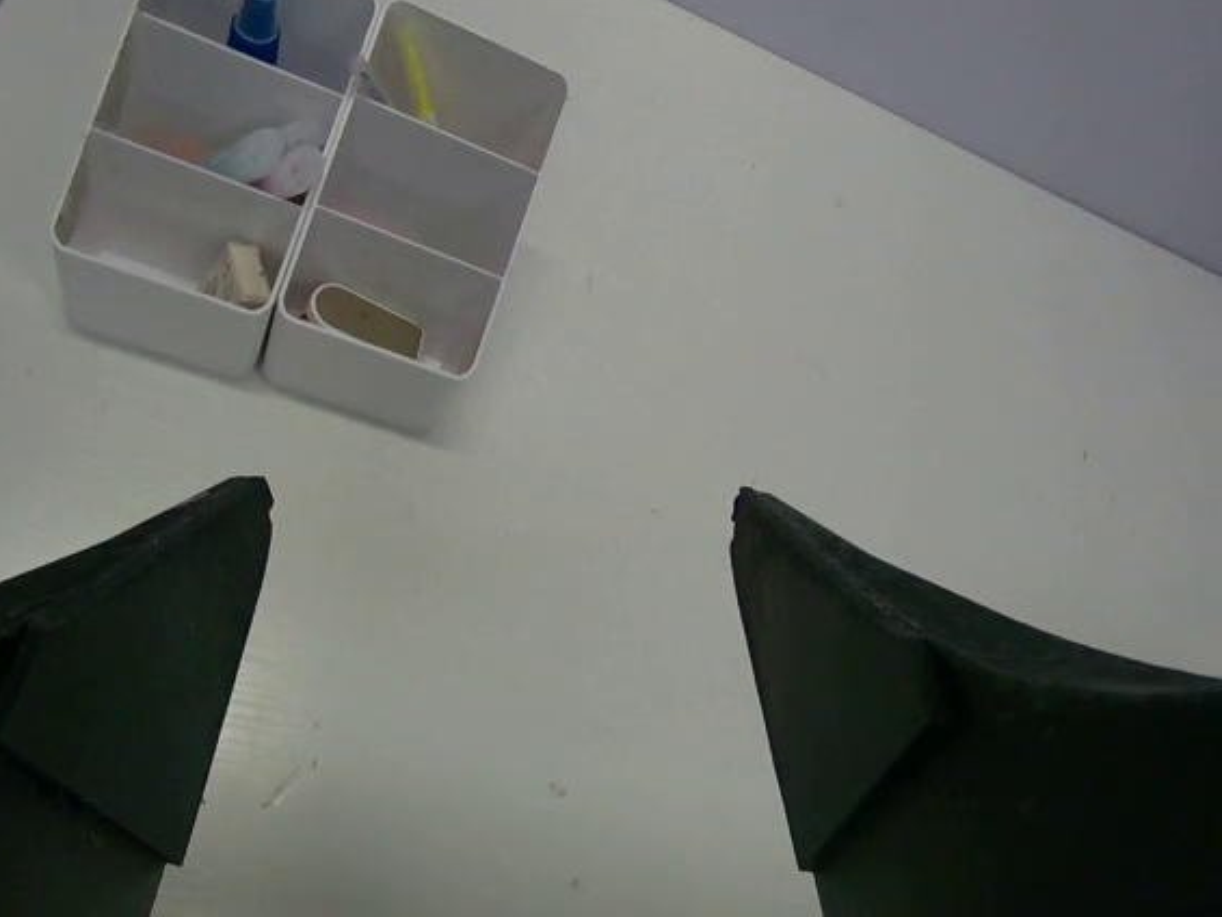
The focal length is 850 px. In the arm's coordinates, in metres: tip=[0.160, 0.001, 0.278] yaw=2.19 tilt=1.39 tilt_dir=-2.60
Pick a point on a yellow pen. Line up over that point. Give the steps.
Yellow pen: pixel (412, 57)
Where the gripper would land: (280, 710)
Error right in the image ≈ 0.004 m
Error up in the image ≈ 0.278 m
Image right, in the arm's axes = (cos(yaw), sin(yaw)) = (cos(2.19), sin(2.19)) = (-0.580, 0.814)
Image up, in the arm's axes = (-sin(yaw), cos(yaw)) = (-0.814, -0.580)
Move = error right × image right + error up × image up = 0.004 × (-0.580, 0.814) + 0.278 × (-0.814, -0.580) = (-0.229, -0.158) m
New position = tip + move = (0.160, 0.001) + (-0.229, -0.158) = (-0.069, -0.157) m
Length of the move = √((-0.229)² + (-0.158)²) = 0.278 m
Lined up before the move (within 0.02 m)? 0.278 ≥ 0.02, so no
